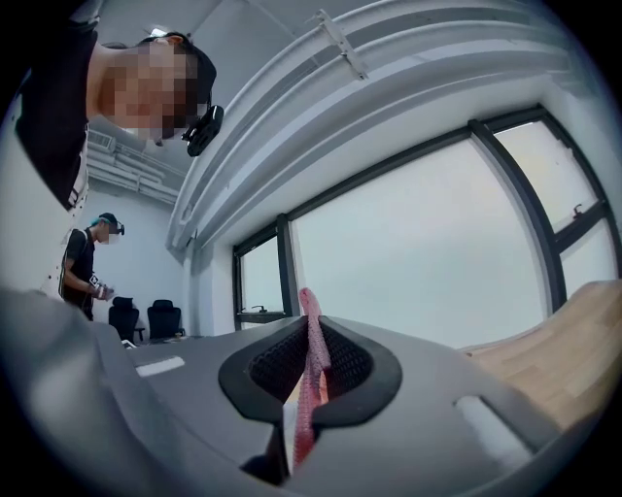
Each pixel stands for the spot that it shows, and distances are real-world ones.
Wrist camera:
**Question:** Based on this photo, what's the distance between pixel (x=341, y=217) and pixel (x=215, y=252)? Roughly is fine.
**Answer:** 1470 mm

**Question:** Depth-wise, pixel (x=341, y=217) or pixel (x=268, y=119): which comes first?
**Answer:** pixel (x=268, y=119)

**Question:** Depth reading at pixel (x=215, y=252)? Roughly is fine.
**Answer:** 1545 mm

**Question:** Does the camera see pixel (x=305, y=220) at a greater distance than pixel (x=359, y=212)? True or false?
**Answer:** true

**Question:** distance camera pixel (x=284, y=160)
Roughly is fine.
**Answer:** 1001 mm

